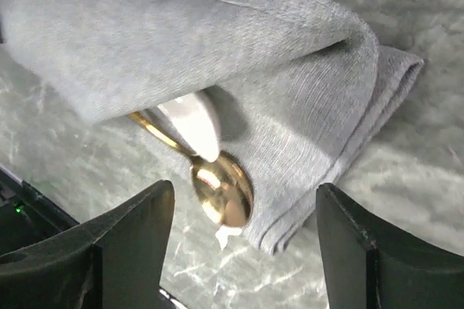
> Measure the gap from the fingertips to the grey napkin located at 130,45.
Approximately 9 cm.
> I'm aiming for the gold spoon located at 220,182: left or right from here?
For the gold spoon located at 220,182, it's left.
> How far in front of the tool tip does the gold spoon located at 220,182 sit along the approach axis, ignoring sideways offset?
3 cm forward.
